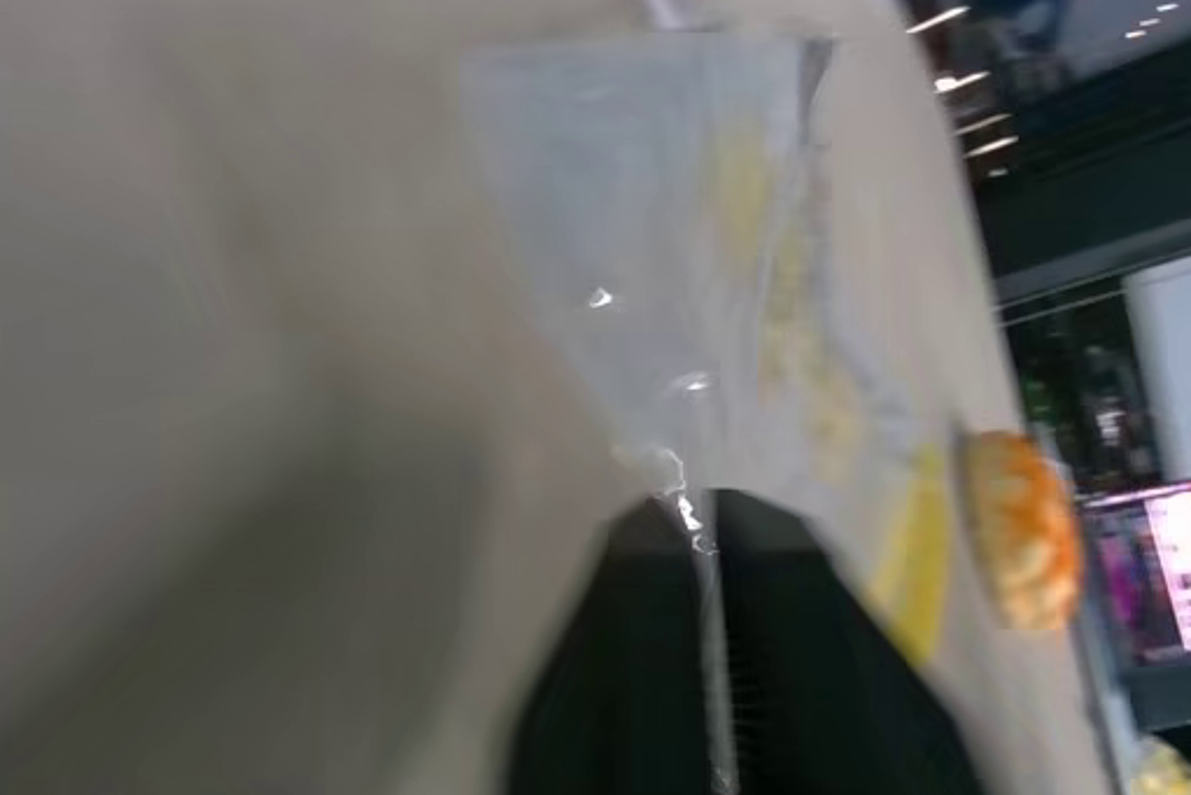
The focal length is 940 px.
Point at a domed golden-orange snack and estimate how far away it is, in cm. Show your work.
Position in the image: (1024, 535)
Edges: (1004, 431), (1044, 630)
Apparent size = √((1044 − 1004)² + (630 − 431)²) = 203 px
Actual size ≈ 9.0 cm
Depth = focal length × actual size / apparent size = 940 × 9.0 / 203 = 41.7 cm
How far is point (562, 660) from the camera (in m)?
0.07
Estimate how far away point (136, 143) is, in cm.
8.0
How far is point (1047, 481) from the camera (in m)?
0.41
